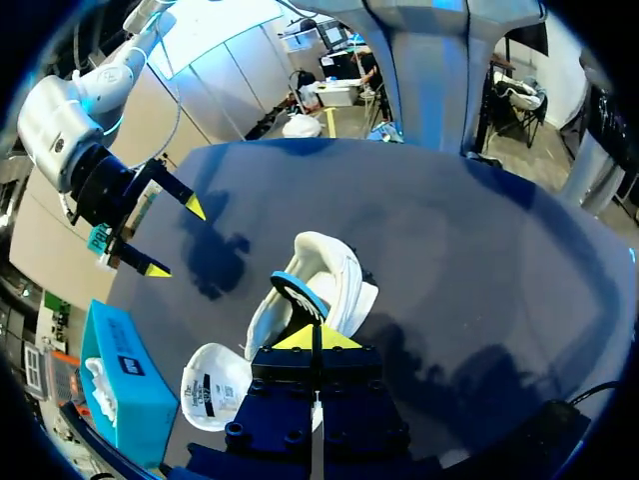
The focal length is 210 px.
Operator: Is it the spot at pixel <454, 152> or the spot at pixel <279, 337> that's closer to the camera?
Robot: the spot at pixel <279, 337>
Operator: Is it the spot at pixel <237, 206> or the spot at pixel <291, 328> that's closer to the camera?
Robot: the spot at pixel <291, 328>
Operator: Is it the spot at pixel <478, 312> or the spot at pixel <198, 383> that's closer to the camera?
Robot: the spot at pixel <198, 383>
Operator: How much is the distance from the spot at pixel <279, 337> to the spot at pixel <478, 312>?
Robot: 0.248 m
Operator: What is the true 3D distance from the spot at pixel <454, 152> to the spot at pixel <237, 206>?
Robot: 0.731 m
Operator: Tell me the distance from the viewpoint to the spot at pixel <452, 281>.
Robot: 0.229 m
